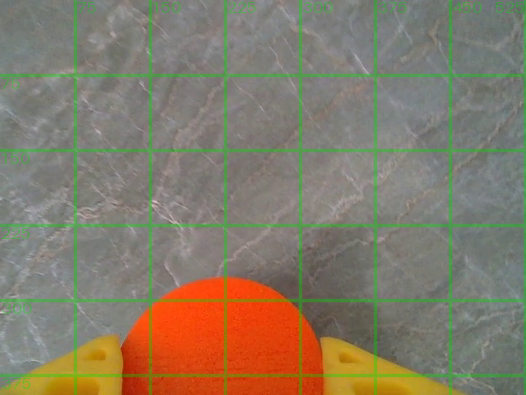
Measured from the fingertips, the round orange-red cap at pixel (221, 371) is 2 centimetres away.
